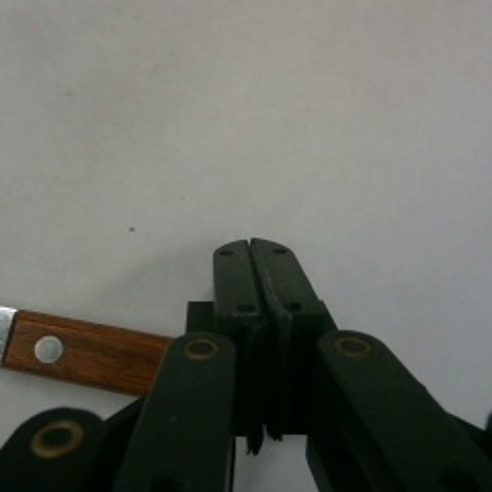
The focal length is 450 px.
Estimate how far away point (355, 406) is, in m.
0.06
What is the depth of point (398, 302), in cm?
11.9
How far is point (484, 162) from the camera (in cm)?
13.0
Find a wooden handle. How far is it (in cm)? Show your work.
Pixel: (109, 359)
Edge pixels: (81, 382), (92, 324)
Size in pixels = √((92 - 81)² + (382 - 324)²) = 59 px
Actual size ≈ 1.3 cm
Distance = focal length · actual size / size in pixels = 450 · 1.3 / 59 = 9.9 cm
